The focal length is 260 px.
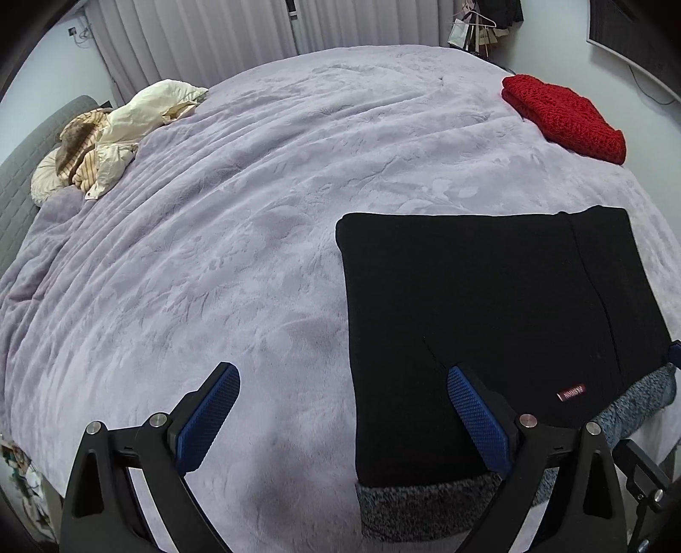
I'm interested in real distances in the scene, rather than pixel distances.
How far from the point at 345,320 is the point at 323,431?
0.269 feet

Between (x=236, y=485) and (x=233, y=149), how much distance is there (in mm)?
436

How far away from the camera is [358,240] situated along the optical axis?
17.5 cm

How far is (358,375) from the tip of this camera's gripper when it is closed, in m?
0.01

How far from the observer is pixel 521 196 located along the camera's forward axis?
0.801 feet

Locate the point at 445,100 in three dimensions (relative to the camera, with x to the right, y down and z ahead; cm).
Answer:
(19.1, -34.8, 36.5)

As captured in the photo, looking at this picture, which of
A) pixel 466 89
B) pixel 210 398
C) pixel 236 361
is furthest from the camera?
pixel 466 89

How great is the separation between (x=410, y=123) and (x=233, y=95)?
732 millimetres

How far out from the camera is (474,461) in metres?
0.09

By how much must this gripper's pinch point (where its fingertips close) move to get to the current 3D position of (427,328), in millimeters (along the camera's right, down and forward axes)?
(46, -14, 5)

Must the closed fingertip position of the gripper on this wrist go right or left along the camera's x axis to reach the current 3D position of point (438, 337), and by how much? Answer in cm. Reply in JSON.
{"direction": "right", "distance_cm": 5.2}

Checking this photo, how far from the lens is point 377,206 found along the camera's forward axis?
0.843 feet

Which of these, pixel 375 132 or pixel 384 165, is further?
pixel 375 132

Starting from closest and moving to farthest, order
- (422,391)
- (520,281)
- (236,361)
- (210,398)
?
(210,398)
(422,391)
(520,281)
(236,361)

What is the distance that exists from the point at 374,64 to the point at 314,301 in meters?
0.84

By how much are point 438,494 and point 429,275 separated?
12.2 centimetres

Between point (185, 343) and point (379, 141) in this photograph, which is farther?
point (379, 141)

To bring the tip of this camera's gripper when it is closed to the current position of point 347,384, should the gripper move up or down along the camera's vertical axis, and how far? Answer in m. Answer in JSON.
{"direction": "down", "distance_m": 0.029}

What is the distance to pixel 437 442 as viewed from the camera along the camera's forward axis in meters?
0.10

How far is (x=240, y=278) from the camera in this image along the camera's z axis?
9.21 inches

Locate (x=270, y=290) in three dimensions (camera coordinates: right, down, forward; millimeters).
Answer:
(-61, 1, 221)

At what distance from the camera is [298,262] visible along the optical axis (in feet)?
0.76

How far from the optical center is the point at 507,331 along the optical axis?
127 millimetres

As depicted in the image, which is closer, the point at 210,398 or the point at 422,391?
the point at 210,398

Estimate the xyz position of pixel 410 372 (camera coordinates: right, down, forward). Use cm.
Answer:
(3.5, 4.2, 12.5)

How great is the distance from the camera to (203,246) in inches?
10.63

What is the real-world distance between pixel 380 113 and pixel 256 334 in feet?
1.28
